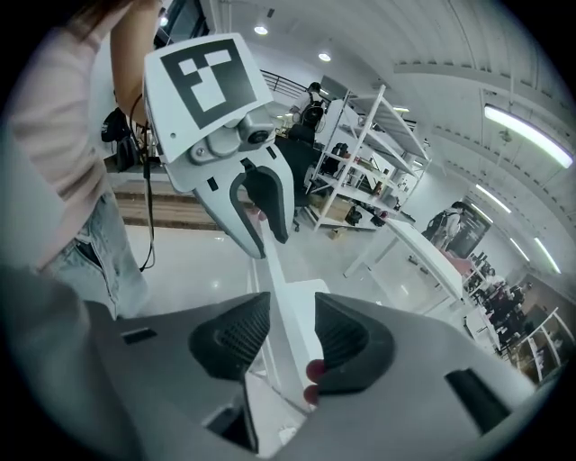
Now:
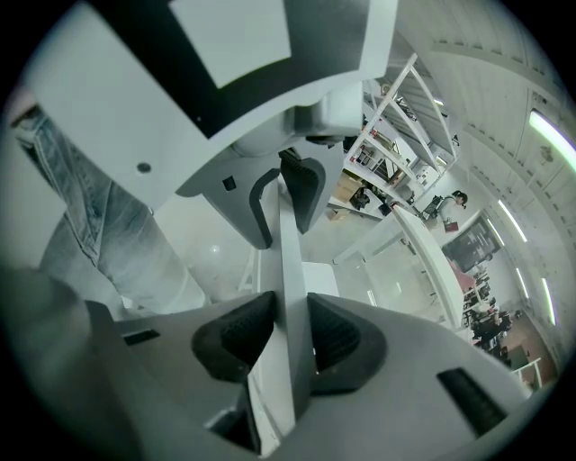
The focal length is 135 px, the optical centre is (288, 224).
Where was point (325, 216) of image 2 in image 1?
[326, 236]
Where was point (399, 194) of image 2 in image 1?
[385, 203]
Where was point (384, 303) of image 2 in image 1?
[395, 304]
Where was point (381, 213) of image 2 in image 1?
[373, 225]
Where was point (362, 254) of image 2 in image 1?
[366, 264]
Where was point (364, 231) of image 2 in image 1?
[363, 243]
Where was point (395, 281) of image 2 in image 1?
[400, 283]
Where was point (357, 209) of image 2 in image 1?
[353, 225]
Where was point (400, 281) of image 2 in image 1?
[405, 282]
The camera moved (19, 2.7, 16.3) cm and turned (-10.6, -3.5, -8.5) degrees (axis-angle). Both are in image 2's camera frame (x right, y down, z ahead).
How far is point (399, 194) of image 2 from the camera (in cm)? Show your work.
Same point in image 1: (385, 203)
Lens distortion: too large to triangulate
Estimated depth: about 218.3 cm
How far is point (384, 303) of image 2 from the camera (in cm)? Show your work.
Same point in image 1: (395, 304)
Lens distortion: too large to triangulate
Estimated depth: about 119.9 cm
